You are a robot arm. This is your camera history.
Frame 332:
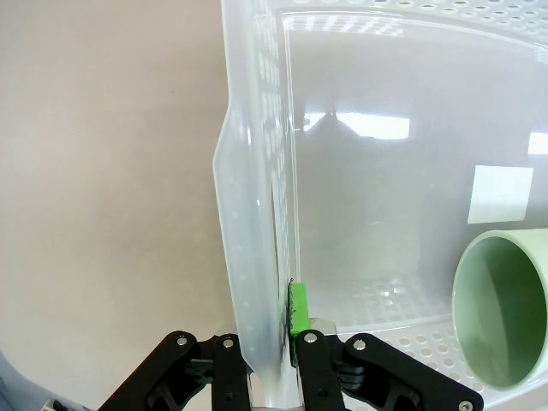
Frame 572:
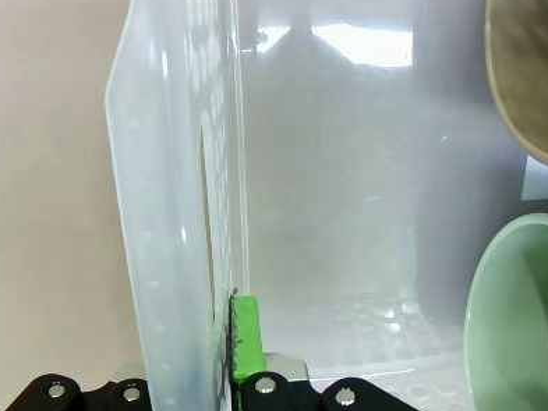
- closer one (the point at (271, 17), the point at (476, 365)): point at (271, 17)
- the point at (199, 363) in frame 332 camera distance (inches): 4
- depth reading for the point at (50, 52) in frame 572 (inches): 6
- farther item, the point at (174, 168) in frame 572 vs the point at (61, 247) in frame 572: point at (61, 247) in frame 572
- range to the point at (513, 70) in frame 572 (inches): 6
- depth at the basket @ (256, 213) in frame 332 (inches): 3
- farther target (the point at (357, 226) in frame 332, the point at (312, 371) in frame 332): point at (357, 226) in frame 332
